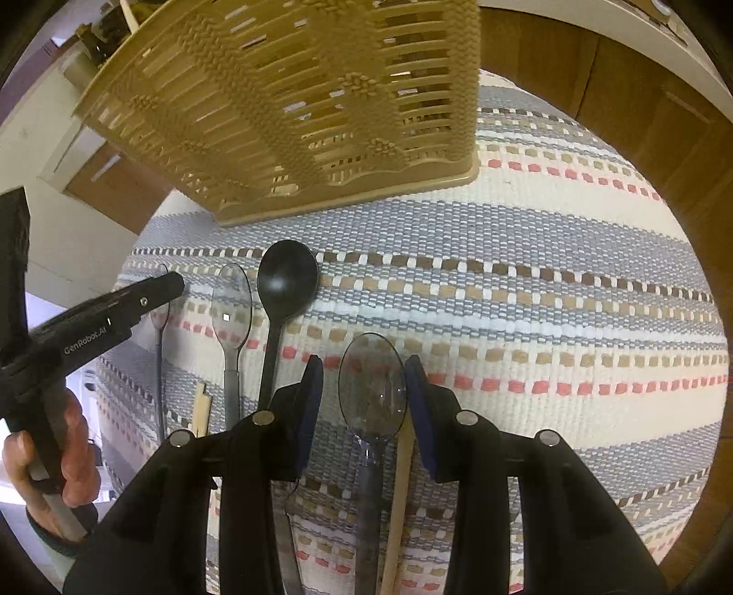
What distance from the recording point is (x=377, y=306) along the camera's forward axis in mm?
147

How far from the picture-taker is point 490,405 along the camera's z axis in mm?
119

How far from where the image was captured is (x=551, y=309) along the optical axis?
121 millimetres

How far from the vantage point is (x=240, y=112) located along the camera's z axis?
0.088 metres

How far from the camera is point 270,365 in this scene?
14.9cm

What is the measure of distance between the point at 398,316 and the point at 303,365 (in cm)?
5.8

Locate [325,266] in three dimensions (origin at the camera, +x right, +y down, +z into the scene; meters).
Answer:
(-0.023, -0.018, 0.161)

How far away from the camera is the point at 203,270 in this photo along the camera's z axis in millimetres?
189

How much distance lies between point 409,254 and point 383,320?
3.8 cm

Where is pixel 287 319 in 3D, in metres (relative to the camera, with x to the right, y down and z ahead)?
(-0.045, 0.012, 0.158)

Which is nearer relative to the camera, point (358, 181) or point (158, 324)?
point (358, 181)

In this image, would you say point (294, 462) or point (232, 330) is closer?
point (294, 462)

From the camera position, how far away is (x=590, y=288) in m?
0.116

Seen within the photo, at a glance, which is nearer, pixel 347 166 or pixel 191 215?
pixel 347 166

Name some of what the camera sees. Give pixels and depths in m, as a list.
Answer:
- wooden stick [202,410]: 0.157 m
- wooden handle [401,494]: 0.115 m
- black spoon [287,279]: 0.141 m

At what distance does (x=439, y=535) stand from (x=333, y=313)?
0.138 metres

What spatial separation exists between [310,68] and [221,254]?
0.500 feet

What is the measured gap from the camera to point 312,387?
0.320 feet
